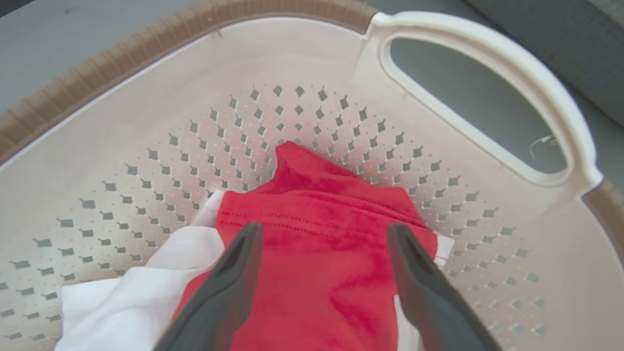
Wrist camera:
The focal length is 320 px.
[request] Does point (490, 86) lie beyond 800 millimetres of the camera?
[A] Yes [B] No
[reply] [B]
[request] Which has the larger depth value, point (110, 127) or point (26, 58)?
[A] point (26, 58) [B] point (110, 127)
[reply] [A]
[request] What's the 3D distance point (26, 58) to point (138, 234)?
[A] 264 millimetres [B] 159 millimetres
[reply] [A]
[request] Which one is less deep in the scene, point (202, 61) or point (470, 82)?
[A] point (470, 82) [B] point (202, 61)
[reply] [B]
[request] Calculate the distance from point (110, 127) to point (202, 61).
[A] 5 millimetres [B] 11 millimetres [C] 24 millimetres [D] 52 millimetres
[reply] [D]
